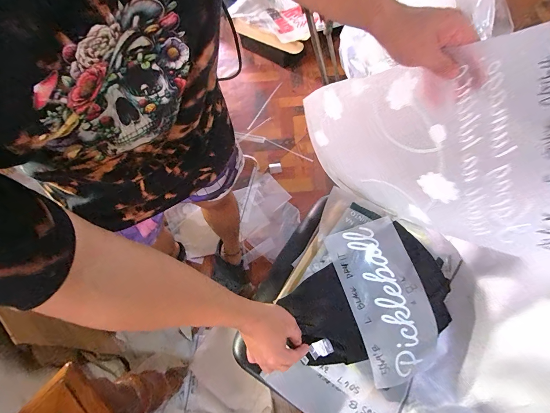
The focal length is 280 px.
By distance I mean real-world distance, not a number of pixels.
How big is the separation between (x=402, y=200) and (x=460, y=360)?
1.018 feet

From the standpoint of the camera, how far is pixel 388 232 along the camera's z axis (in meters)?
0.55

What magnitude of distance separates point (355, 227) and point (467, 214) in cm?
19.0

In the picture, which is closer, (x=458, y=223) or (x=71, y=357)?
(x=458, y=223)

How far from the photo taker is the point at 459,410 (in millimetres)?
451

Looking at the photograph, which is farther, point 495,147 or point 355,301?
point 355,301

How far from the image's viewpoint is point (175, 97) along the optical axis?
30.5 cm

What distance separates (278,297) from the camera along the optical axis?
55.2 centimetres

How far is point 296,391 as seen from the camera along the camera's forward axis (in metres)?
0.69

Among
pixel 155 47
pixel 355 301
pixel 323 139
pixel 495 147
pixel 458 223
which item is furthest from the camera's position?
pixel 323 139

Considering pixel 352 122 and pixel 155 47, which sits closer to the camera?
pixel 155 47

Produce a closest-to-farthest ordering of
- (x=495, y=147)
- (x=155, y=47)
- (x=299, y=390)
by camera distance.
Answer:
1. (x=155, y=47)
2. (x=495, y=147)
3. (x=299, y=390)

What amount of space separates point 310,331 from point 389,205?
287mm

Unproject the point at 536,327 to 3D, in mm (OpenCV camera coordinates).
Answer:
(400, 185, 425)

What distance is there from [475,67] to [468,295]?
42.3 centimetres

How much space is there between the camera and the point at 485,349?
482 mm

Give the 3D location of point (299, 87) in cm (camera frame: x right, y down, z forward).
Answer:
(13.3, -65.8, 154.1)

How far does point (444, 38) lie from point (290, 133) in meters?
1.13

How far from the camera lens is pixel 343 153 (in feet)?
1.89

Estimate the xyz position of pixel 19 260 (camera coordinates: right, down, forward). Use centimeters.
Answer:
(-18.1, 3.8, 19.7)

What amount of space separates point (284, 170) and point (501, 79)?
1.05 m

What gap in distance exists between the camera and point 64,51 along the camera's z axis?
0.17 meters

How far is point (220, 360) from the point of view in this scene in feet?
3.28
